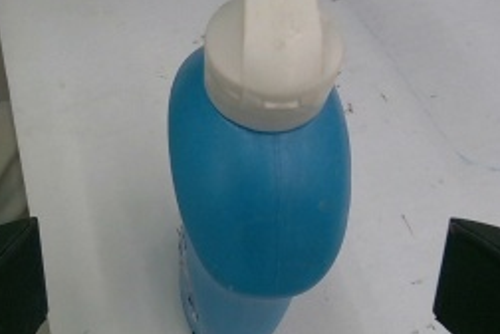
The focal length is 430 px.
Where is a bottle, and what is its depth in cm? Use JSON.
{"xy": [256, 126], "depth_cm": 10.3}
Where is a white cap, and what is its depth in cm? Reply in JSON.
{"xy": [274, 48], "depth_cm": 9.1}
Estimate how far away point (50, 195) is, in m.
0.296
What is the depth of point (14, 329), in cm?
8.2
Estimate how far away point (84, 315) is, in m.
0.261
